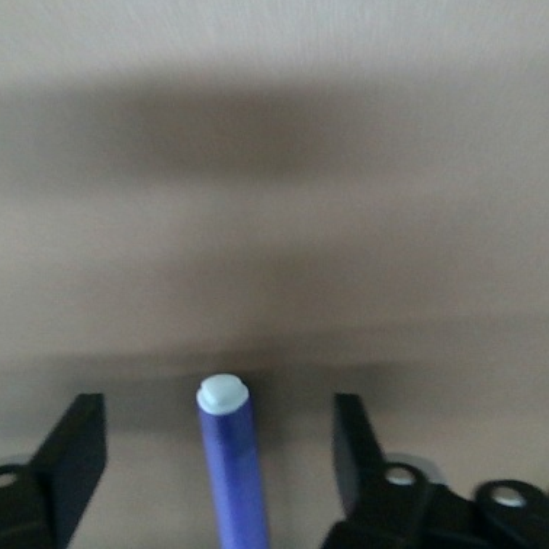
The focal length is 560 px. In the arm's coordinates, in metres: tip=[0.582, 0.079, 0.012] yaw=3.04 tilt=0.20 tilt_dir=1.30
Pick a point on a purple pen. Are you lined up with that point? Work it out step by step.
Purple pen: pixel (230, 461)
Where the gripper would land: (218, 416)
Error right in the picture ≈ 0.003 m
Error up in the picture ≈ -0.017 m
Picture right, in the arm's axes = (cos(yaw), sin(yaw)) = (cos(3.04), sin(3.04)) = (-0.995, 0.101)
Picture up, in the arm's axes = (-sin(yaw), cos(yaw)) = (-0.101, -0.995)
Move = error right × picture right + error up × picture up = 0.003 × (-0.995, 0.101) + (-0.017) × (-0.101, -0.995) = (-0.001, 0.017) m
Goal = tip + move = (0.582, 0.079) + (-0.001, 0.017) = (0.581, 0.096) m
Distance to move = √((-0.001)² + 0.017²) = 0.017 m
Lined up (within 0.02 m)? 0.017 < 0.02, so yes
